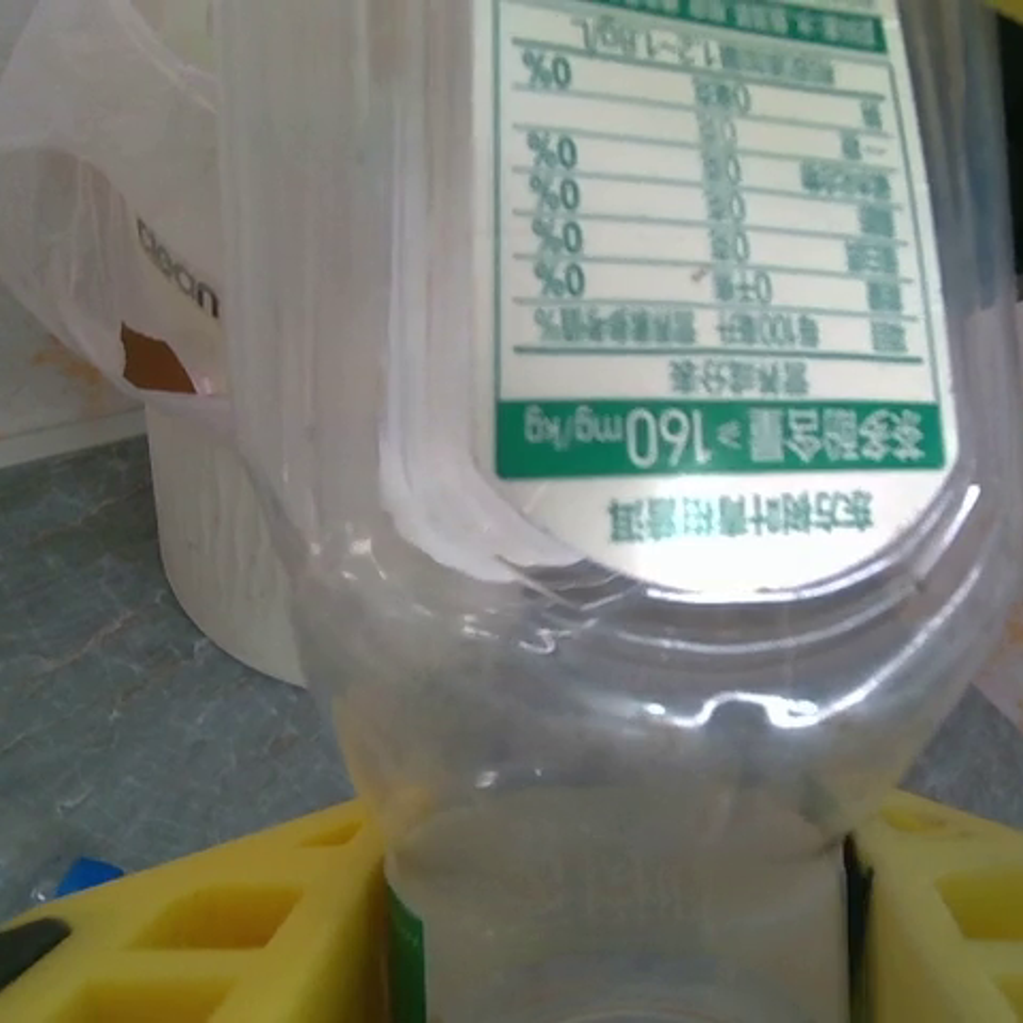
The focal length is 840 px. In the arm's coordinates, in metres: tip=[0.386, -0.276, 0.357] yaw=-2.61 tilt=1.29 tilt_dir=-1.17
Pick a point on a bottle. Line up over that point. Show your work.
Bottle: at (668, 427)
Spot straight below the gripper: (626, 823)
Error right in the picture ≈ -0.019 m (measured in the arm's xy plane; from this camera angle, the point appears right of the landing spot)
Error up in the picture ≈ 0.001 m
Picture right, in the arm's axes = (cos(yaw), sin(yaw)) = (cos(-2.61), sin(-2.61)) = (-0.862, -0.507)
Picture up, in the arm's axes = (-sin(yaw), cos(yaw)) = (0.507, -0.862)
Move = error right × picture right + error up × picture up = -0.019 × (-0.862, -0.507) + 0.001 × (0.507, -0.862) = (0.017, 0.009) m
Target = tip + move = (0.386, -0.276) + (0.017, 0.009) = (0.403, -0.267) m
Length of the move = √(0.017² + 0.009²) = 0.019 m
Lined up before the move (within 0.02 m)? 0.019 < 0.02, so yes
